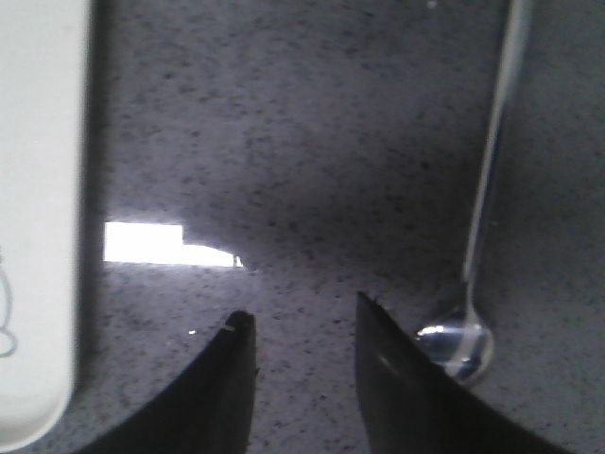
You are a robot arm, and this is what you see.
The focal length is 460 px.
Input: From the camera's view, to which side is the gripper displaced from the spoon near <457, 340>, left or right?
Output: left
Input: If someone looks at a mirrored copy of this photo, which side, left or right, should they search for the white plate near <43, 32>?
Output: right
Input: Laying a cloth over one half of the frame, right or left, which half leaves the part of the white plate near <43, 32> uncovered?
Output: right
